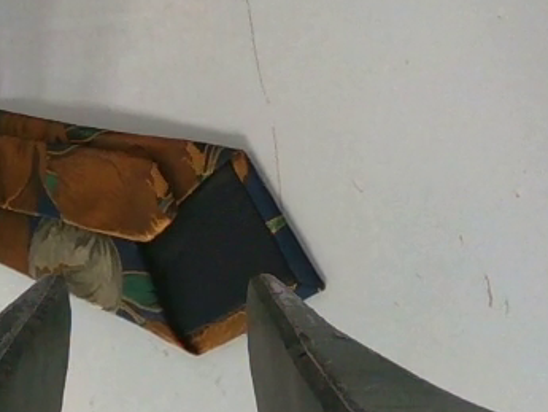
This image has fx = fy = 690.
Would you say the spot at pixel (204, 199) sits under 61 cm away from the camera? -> Yes.
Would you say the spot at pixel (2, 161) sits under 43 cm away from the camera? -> Yes.
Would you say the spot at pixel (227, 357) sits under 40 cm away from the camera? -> Yes.
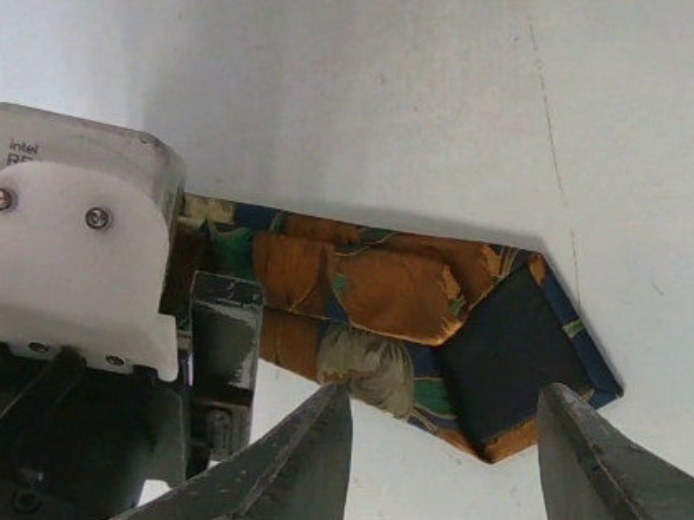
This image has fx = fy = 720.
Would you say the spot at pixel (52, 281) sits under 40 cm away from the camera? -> Yes.
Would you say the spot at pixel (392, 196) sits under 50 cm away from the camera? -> Yes.
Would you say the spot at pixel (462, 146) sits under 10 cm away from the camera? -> No.
